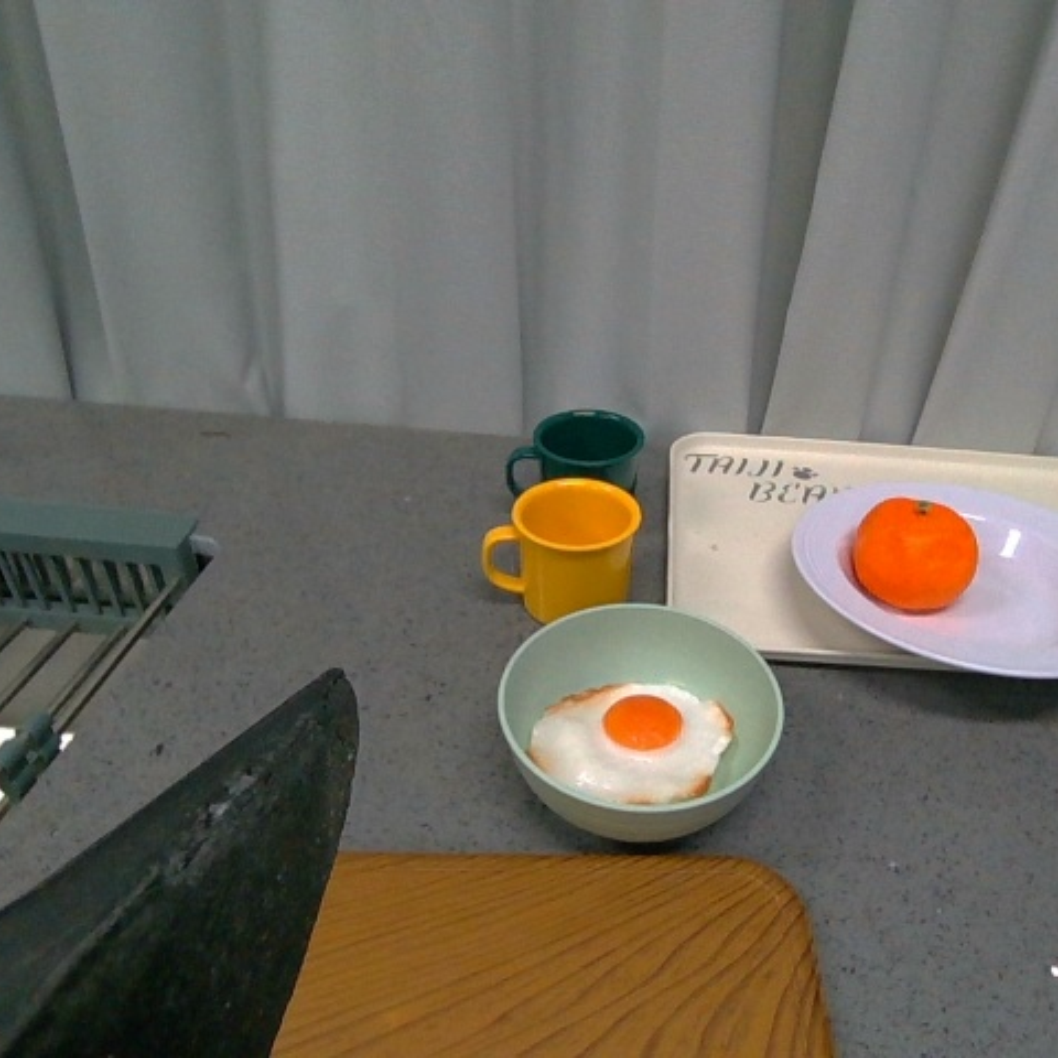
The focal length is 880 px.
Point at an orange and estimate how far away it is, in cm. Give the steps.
Position in the image: (913, 549)
Opposite edges: (856, 535), (973, 574)
Span in pixels = √((973 − 856)² + (574 − 535)²) = 123 px
Actual span ≈ 7.4 cm
Depth = focal length × actual span / span in pixels = 880 × 7.4 / 123 = 52.9 cm
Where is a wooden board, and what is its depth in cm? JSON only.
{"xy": [444, 953], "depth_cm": 34.5}
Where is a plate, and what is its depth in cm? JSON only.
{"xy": [1056, 605], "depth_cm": 58.4}
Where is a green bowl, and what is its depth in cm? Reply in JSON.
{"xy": [629, 640], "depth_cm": 46.8}
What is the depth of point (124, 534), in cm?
59.7
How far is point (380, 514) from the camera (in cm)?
63.9
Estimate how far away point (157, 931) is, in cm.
6.4
